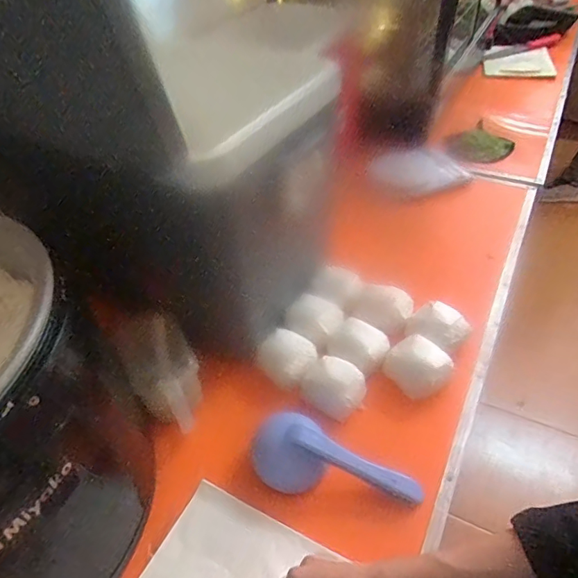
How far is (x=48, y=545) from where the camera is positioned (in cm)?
47.7

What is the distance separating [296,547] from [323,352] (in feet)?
0.93

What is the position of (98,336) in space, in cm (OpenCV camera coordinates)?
(-22.9, 5.8, 55.8)

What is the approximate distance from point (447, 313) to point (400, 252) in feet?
2.06

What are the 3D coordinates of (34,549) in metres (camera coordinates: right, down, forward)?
(-0.257, 0.263, 0.468)

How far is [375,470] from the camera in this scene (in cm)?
54.2

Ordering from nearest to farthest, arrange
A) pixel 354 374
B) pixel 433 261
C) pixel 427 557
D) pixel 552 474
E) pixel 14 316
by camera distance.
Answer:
1. pixel 427 557
2. pixel 14 316
3. pixel 354 374
4. pixel 433 261
5. pixel 552 474

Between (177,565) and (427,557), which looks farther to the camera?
(177,565)

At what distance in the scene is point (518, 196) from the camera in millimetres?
1026

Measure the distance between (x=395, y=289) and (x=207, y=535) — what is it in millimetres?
425

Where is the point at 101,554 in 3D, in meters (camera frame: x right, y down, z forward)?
(-0.205, 0.291, 0.509)

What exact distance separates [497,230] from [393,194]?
0.28 meters

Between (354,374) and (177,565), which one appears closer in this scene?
(177,565)

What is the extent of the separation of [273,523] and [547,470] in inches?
49.00

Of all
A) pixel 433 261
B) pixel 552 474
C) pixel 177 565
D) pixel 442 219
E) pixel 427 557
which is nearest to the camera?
pixel 427 557

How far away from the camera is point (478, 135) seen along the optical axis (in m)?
1.16

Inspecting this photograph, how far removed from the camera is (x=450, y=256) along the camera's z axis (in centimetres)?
126.3

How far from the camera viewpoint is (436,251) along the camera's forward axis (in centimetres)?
126.0

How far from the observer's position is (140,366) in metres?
0.60

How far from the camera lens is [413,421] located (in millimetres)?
652

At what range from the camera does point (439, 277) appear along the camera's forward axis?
1348mm

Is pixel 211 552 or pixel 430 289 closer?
pixel 211 552

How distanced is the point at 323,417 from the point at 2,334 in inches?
15.63
